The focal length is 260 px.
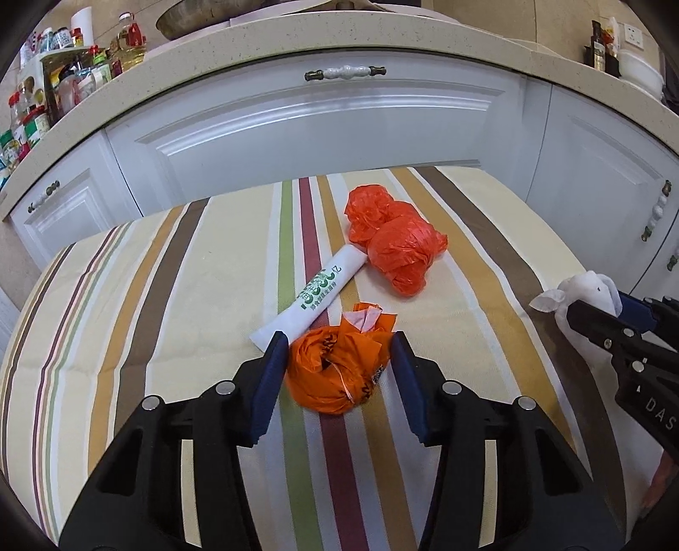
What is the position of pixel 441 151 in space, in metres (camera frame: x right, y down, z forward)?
(0.192, -0.233, 0.437)

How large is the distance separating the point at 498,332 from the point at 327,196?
19.9cm

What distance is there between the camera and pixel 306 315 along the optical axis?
149mm

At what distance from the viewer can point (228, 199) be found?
0.914ft

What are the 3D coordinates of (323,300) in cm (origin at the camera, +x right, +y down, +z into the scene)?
(-1.0, 1.6, 15.6)

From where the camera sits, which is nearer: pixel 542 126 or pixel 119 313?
pixel 119 313

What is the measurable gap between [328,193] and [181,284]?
0.548 feet

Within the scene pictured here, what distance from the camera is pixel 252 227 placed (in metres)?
0.231

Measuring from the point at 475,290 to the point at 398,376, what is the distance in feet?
0.311

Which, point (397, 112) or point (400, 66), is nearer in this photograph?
point (400, 66)

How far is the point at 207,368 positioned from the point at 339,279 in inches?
3.92

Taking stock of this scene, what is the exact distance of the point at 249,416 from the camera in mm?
68

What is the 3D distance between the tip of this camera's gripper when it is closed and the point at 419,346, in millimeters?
44

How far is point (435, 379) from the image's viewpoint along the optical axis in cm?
8.2

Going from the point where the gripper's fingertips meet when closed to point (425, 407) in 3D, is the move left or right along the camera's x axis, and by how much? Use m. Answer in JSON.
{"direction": "right", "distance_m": 0.026}

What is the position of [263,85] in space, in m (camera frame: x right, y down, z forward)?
(-0.108, -0.263, 0.285)

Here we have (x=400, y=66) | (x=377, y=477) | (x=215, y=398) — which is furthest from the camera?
(x=400, y=66)

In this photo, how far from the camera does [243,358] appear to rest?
0.140 metres

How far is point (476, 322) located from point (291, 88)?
0.365 m

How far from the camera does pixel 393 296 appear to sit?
0.534ft

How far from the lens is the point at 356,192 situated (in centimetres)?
19.1

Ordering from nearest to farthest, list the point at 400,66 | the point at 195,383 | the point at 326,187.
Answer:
the point at 195,383
the point at 326,187
the point at 400,66

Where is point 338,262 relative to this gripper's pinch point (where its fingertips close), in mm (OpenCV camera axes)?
(-1, -42, 41)

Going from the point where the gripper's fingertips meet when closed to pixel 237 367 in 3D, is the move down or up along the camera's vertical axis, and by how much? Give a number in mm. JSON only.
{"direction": "down", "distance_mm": 19}

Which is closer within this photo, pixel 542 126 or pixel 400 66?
pixel 400 66

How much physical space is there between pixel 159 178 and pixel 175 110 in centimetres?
12.0

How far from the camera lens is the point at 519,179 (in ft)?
1.617
